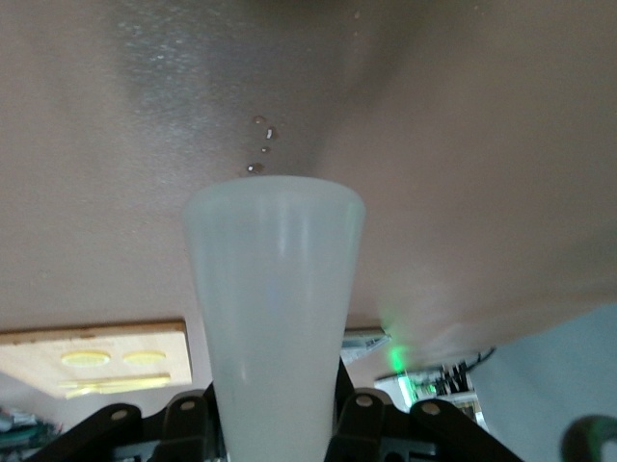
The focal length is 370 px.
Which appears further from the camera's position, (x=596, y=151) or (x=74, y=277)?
(x=74, y=277)

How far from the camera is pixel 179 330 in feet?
1.563

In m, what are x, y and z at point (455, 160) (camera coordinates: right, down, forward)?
(0.110, -0.055, 0.283)

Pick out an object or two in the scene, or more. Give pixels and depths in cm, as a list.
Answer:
- sauce bottle [275, 308]: 11.3 cm

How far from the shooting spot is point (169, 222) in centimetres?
29.7

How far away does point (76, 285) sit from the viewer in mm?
363

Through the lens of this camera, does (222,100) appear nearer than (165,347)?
Yes

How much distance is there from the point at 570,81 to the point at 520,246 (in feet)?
0.857

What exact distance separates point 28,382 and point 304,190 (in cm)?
67.6

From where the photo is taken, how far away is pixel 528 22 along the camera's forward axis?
0.192m

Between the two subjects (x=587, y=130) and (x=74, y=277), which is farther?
(x=74, y=277)

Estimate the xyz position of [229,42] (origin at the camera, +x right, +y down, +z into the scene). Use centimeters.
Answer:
(-3.9, -9.1, 17.7)

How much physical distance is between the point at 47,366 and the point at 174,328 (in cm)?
20.3

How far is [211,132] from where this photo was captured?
223mm

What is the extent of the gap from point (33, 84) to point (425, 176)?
25.5 cm

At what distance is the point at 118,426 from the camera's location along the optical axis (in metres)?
0.105

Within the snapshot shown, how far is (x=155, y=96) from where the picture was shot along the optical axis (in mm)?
196

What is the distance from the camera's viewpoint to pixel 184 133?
0.723 feet
